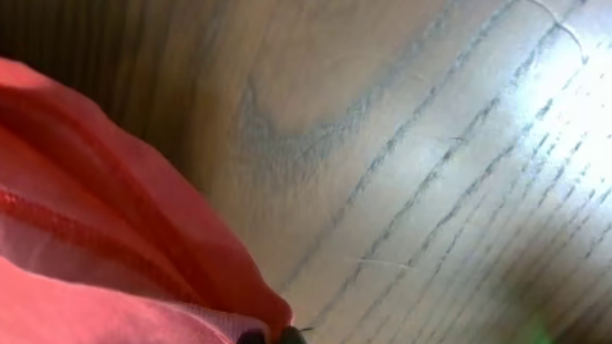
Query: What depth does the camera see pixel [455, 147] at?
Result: 17.9 centimeters
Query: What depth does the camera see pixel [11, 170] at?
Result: 16.1 centimeters
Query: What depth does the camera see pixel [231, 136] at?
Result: 18.5 centimeters
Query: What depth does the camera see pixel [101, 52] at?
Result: 17.3 centimeters
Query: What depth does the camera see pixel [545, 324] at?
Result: 21.7 centimeters
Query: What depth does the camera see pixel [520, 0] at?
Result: 15.3 centimeters
